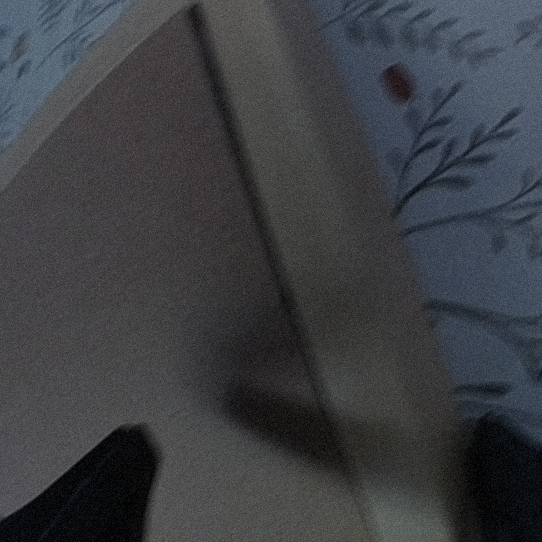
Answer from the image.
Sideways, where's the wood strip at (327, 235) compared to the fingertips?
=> 4 millimetres to the right
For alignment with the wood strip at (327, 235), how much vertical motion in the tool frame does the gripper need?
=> 44 millimetres up
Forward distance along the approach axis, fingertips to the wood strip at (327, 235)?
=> 22 millimetres
